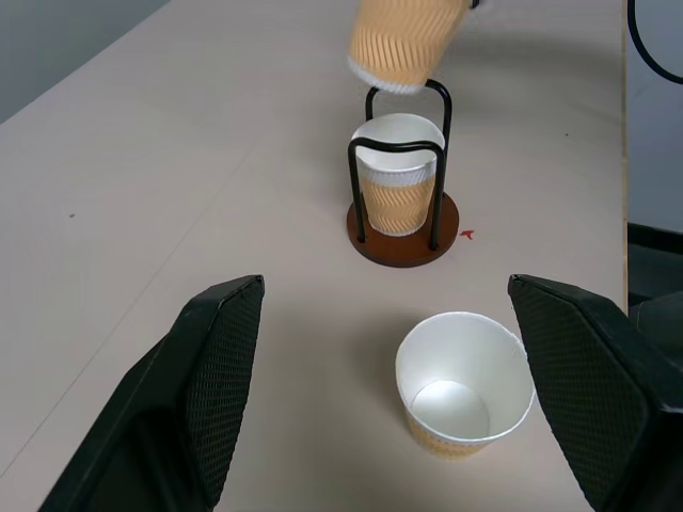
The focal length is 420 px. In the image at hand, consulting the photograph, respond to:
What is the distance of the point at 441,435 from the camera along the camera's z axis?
21.4cm

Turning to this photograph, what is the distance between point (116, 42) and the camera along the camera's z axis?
2.364ft

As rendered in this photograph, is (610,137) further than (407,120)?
Yes

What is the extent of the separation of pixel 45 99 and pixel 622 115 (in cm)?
77.6

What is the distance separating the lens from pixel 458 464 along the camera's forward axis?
27.3 cm

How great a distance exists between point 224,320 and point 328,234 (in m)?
0.322

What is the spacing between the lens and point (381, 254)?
1.198 feet

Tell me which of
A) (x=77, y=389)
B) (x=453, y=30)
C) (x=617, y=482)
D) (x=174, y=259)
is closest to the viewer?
(x=617, y=482)

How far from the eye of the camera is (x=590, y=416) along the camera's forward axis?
70 mm

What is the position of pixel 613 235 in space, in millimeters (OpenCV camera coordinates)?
(235, -20, 363)

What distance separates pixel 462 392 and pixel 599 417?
23.0cm

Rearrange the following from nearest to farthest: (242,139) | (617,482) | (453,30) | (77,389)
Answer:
1. (617,482)
2. (453,30)
3. (77,389)
4. (242,139)

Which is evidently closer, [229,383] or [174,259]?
[229,383]

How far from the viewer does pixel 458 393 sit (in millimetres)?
285

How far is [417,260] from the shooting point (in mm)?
359

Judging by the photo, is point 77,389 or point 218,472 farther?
point 77,389

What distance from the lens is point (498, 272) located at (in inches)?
13.88

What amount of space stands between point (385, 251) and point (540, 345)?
0.912 ft

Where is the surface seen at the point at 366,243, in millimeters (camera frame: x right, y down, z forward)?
(22, -13, 373)

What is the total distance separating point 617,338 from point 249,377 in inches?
2.75

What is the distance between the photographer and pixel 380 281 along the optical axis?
14.17 inches

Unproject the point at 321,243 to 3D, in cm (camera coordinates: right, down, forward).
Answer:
(-1.9, -1.4, 39.1)

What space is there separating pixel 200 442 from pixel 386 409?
252 mm
